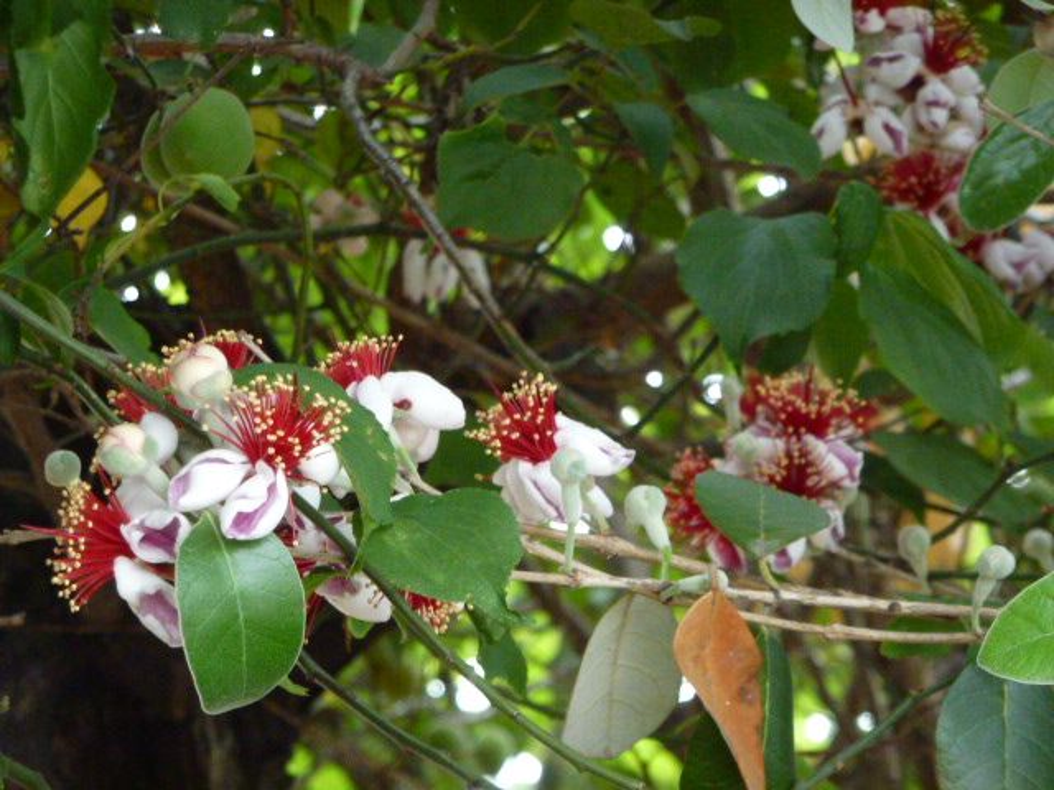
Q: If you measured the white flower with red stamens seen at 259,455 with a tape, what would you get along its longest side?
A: around 4.6 cm
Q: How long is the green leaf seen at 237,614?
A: around 4.9 cm
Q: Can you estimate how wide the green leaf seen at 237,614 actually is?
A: around 3.2 cm
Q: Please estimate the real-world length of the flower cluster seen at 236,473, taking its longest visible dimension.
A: around 11.8 cm
